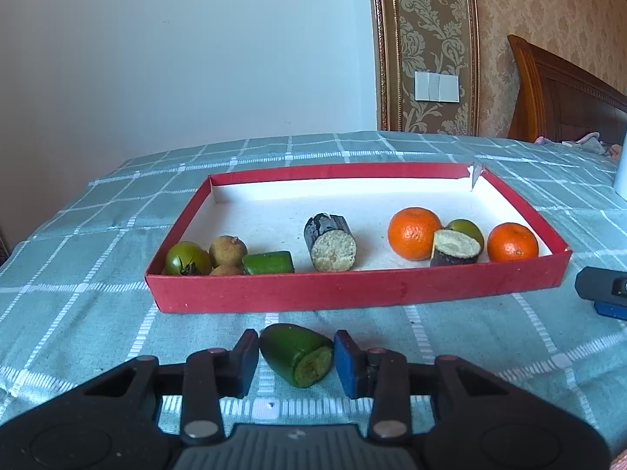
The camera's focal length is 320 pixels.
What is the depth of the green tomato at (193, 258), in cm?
22.8
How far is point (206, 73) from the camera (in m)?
0.72
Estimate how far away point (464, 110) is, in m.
0.87
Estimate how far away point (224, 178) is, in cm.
34.9
